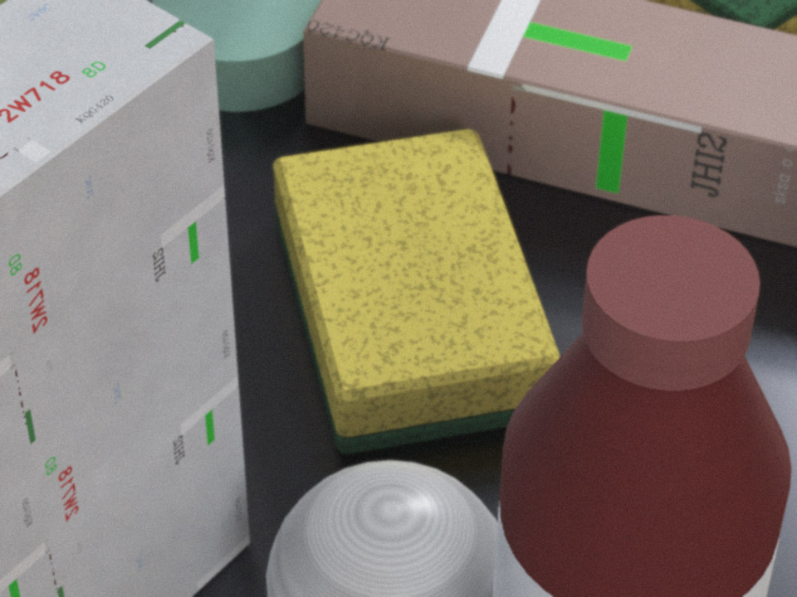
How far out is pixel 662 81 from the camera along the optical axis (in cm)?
61.1

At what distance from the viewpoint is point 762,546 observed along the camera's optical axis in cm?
41.2

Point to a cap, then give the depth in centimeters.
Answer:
(251, 46), 64.5 centimeters

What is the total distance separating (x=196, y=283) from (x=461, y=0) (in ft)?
0.64

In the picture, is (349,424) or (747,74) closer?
(349,424)

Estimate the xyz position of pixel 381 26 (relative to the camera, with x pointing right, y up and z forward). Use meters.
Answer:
(-0.005, 0.077, 0.626)

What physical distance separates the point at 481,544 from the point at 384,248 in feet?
0.39

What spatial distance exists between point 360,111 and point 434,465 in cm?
12.4

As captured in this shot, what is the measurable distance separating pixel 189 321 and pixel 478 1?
0.20 m

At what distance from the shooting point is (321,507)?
1.616 feet

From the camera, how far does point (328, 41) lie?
2.050 feet

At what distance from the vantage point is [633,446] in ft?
1.29

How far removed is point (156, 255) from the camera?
0.45 meters

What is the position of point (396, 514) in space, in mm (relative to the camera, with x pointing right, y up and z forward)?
(0, -47, 485)

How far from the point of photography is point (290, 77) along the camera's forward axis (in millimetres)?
654

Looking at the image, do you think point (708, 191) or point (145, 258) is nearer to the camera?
point (145, 258)

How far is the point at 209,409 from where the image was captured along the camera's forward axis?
0.50m

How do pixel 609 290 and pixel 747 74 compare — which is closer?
pixel 609 290

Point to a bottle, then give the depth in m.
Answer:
[648,433], 0.391 m
